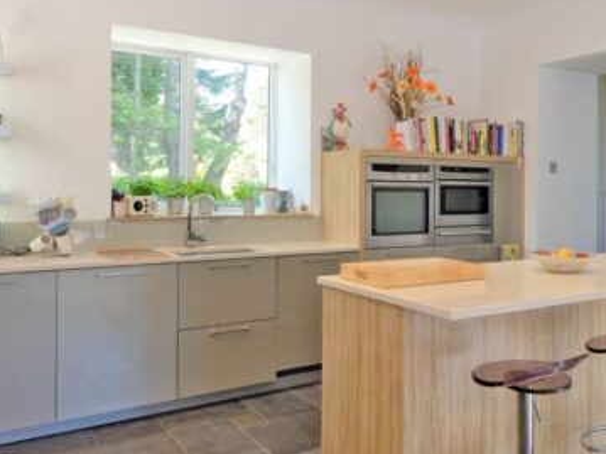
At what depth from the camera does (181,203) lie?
14.4 ft

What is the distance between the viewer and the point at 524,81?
4.85m

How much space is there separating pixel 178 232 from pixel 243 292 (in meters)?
0.70

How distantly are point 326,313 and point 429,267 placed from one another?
497 millimetres

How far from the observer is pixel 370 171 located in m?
4.34

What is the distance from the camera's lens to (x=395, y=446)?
85.5 inches

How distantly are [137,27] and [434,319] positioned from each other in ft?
9.68

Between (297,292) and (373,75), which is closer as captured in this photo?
(297,292)

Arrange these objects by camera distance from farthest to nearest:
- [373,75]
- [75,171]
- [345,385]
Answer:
[373,75] → [75,171] → [345,385]

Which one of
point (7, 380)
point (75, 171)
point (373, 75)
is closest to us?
point (7, 380)

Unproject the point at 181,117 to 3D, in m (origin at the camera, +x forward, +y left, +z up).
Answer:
(4.67, 0.83, 0.81)

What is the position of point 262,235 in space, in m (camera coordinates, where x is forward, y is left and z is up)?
(4.59, 0.25, -0.05)

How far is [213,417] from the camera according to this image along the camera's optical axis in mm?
3775

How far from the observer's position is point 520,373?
73.5 inches

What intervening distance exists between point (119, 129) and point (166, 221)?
2.40 feet

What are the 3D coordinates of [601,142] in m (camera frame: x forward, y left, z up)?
(5.38, -2.82, 0.79)

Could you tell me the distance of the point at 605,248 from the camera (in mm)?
5396

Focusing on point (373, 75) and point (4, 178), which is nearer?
point (4, 178)

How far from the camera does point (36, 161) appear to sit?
396 centimetres

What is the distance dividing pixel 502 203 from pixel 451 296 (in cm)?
314

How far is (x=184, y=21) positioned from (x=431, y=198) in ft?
6.98

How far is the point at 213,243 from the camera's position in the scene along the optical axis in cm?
439

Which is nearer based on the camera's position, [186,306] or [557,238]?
[186,306]
